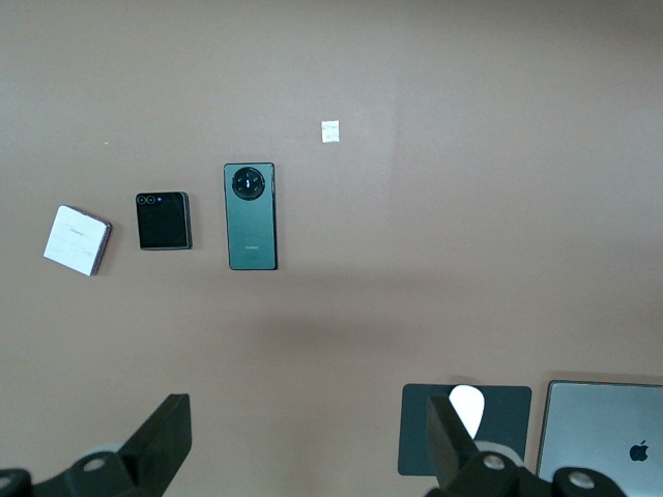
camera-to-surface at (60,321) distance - 62.0 cm
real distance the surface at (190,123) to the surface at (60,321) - 36.9 cm
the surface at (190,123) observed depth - 56.9 cm
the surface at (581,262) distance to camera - 60.2 cm
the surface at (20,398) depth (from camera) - 64.1 cm
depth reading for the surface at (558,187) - 58.4 cm
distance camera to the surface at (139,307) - 61.6 cm
